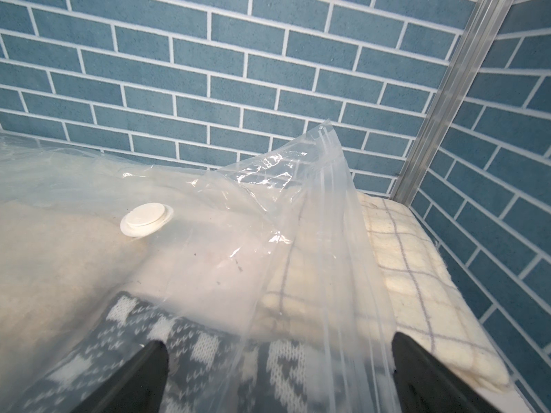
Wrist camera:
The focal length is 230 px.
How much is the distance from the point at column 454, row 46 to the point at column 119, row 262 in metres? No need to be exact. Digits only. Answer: 0.58
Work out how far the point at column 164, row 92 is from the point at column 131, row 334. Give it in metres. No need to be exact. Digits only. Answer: 0.40
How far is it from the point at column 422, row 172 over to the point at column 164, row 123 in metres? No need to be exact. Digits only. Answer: 0.53
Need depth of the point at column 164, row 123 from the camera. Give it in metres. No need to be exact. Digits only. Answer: 0.46
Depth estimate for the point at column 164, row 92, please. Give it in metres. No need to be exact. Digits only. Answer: 0.43
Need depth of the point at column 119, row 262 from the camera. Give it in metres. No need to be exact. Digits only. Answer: 0.23
